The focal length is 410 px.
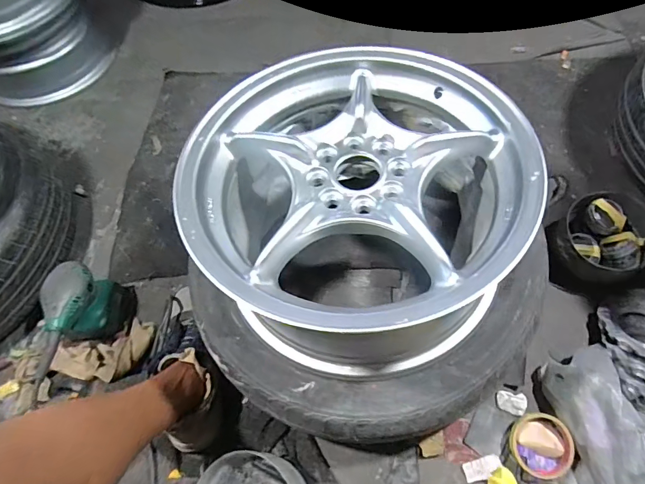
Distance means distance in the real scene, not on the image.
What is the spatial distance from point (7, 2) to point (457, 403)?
1.16 m

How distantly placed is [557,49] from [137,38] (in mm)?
1104

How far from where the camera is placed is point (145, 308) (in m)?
0.79

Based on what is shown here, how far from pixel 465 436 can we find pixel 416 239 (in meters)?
0.38

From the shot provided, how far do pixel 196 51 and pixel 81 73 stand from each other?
289 mm

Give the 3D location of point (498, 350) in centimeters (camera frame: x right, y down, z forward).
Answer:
(22.8, 14.0, 50.7)

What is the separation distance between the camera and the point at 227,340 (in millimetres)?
562

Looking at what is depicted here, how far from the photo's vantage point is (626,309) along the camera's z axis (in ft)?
2.14

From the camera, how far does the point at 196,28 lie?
1.16m

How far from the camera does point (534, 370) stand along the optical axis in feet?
2.09

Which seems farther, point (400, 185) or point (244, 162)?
point (244, 162)

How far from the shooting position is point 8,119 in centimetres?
109.6

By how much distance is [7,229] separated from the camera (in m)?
0.74

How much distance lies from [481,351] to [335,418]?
202 millimetres

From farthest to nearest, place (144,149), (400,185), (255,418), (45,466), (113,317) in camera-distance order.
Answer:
1. (144,149)
2. (113,317)
3. (255,418)
4. (400,185)
5. (45,466)

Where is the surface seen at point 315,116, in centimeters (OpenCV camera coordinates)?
(-0.8, -18.8, 61.3)

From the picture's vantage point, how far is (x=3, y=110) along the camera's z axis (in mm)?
1128

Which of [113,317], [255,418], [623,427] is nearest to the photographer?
[623,427]

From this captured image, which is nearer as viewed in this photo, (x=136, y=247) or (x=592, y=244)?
(x=592, y=244)

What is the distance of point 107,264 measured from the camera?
0.85m

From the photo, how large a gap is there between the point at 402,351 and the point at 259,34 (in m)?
1.05

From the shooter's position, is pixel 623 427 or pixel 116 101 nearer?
pixel 623 427

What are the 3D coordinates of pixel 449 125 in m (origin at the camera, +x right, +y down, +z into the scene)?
(0.179, -0.163, 0.558)
